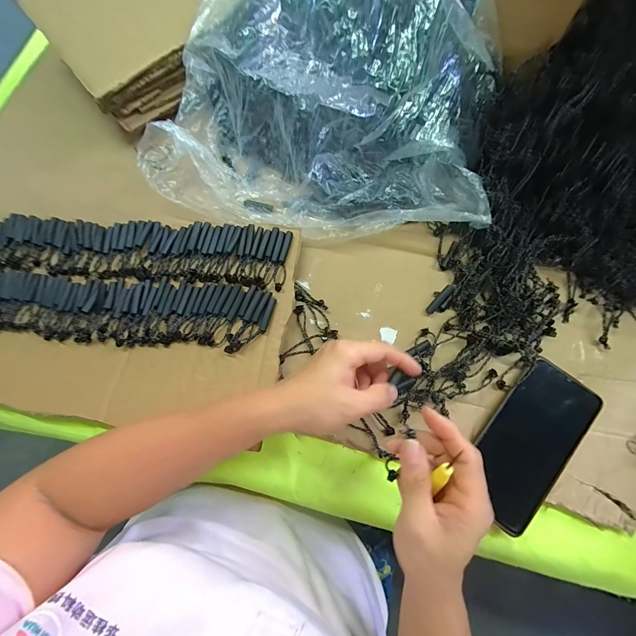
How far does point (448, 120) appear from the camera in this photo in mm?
326

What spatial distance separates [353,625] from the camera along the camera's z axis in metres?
0.286

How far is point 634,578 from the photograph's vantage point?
0.292 meters

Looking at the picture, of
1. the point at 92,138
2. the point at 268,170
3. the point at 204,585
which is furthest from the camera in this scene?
the point at 92,138

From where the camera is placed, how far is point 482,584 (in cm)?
95.8

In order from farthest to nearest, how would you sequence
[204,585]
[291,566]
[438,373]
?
[438,373] → [291,566] → [204,585]

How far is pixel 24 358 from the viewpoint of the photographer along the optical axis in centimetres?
37.2

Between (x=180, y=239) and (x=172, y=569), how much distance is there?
0.325 m

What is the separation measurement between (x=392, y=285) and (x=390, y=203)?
0.305 feet

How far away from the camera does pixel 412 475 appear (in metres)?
0.219

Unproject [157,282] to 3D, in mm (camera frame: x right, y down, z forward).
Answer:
(-191, -43, 374)

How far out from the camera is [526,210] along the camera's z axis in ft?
1.190

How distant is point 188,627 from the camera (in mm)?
181

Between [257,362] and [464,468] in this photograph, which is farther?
[257,362]

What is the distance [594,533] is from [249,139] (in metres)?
0.561

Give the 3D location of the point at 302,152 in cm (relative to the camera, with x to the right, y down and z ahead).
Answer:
(-1.7, -18.6, 35.1)

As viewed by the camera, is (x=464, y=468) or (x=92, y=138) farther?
(x=92, y=138)

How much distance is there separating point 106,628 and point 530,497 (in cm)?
33.9

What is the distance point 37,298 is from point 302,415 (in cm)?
38.1

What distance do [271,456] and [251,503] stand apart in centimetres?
5.2

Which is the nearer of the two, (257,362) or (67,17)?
(257,362)

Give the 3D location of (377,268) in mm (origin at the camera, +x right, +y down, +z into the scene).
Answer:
(72, -59, 379)

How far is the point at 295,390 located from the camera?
237mm
